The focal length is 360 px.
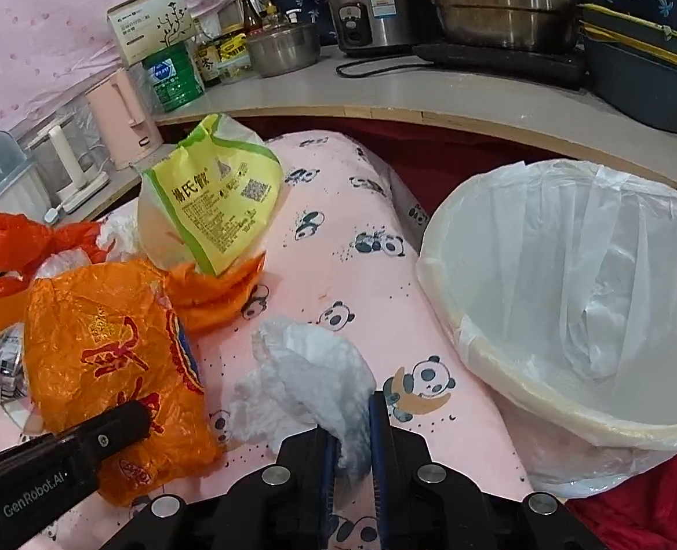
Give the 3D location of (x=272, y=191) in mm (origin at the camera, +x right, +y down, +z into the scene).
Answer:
(-59, -76, 315)

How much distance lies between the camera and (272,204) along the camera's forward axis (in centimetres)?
31.2

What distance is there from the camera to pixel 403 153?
20.41 inches

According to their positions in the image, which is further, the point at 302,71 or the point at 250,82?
the point at 250,82

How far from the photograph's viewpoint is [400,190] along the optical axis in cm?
53.9

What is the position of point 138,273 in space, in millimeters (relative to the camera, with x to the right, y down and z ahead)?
(-108, -3, 174)

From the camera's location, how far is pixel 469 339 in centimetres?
16.1

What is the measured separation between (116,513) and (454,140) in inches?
18.73

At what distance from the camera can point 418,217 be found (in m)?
0.57

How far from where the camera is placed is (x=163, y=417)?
5.90 inches

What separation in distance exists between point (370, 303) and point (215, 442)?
0.12m

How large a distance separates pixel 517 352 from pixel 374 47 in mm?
669

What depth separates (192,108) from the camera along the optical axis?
0.76m

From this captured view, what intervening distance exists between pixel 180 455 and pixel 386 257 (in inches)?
6.70

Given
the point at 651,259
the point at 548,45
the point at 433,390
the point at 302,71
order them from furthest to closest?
the point at 302,71 → the point at 548,45 → the point at 651,259 → the point at 433,390

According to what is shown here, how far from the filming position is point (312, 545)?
2.28 inches

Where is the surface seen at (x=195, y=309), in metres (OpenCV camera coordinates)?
(-0.091, 0.020, 0.215)

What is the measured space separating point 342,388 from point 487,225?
0.724 ft

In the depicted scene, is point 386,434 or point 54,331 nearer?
point 386,434

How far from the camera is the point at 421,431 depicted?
0.15m

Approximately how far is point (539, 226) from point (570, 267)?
58 millimetres

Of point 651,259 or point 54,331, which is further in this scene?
point 651,259

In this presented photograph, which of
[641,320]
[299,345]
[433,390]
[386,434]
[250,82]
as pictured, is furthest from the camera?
[250,82]
